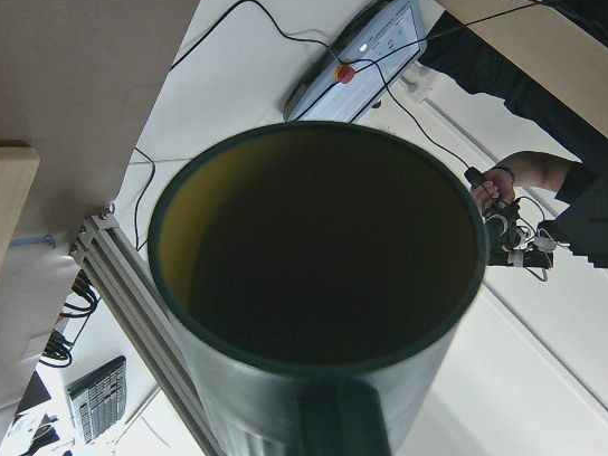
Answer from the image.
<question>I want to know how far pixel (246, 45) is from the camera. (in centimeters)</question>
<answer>About 70.9 cm from the camera.</answer>
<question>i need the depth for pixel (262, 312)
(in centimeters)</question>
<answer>That's 17.5 cm.</answer>
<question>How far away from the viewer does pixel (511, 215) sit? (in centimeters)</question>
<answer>About 104.9 cm.</answer>
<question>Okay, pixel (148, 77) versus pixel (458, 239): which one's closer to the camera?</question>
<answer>The nearer one is pixel (458, 239).</answer>
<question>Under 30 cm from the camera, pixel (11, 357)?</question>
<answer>no</answer>
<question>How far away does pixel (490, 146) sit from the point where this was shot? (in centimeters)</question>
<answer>Looks like 220.9 cm.</answer>
